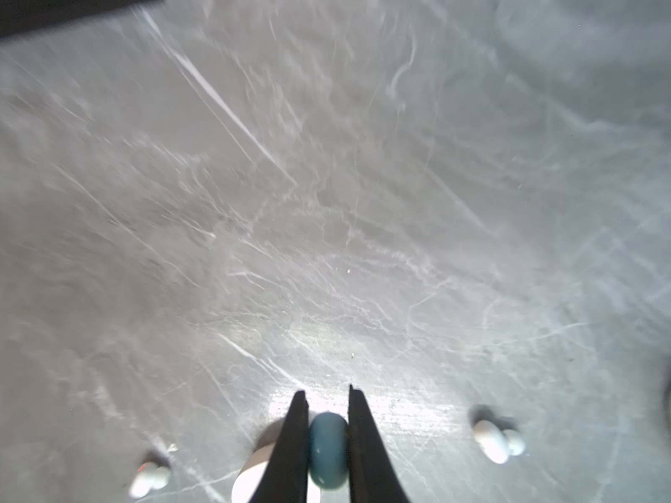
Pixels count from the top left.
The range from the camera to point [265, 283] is 20 cm.
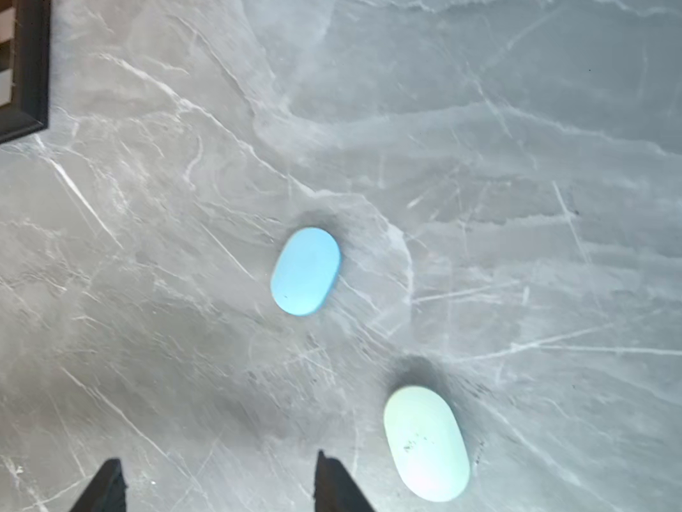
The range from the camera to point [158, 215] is 35 cm.
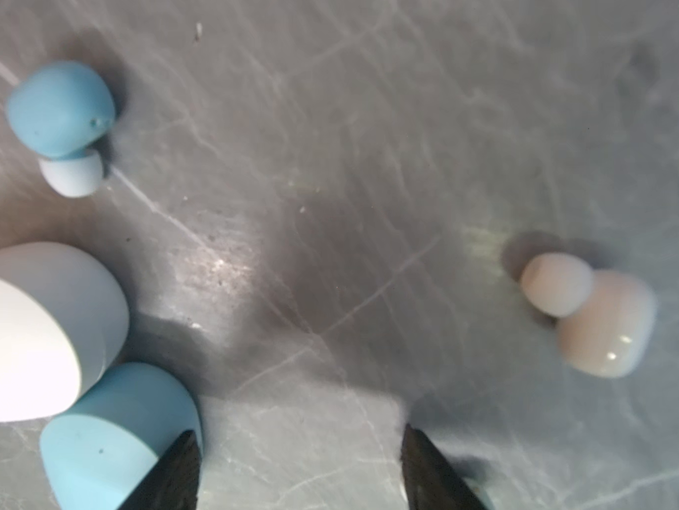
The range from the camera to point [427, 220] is 8 cm.
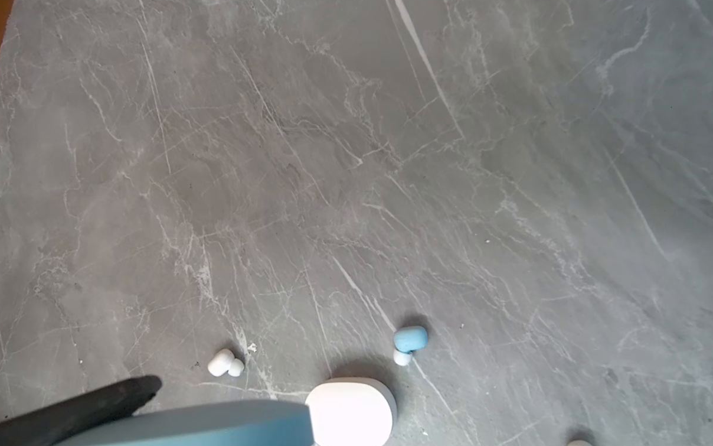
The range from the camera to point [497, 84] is 27 cm.
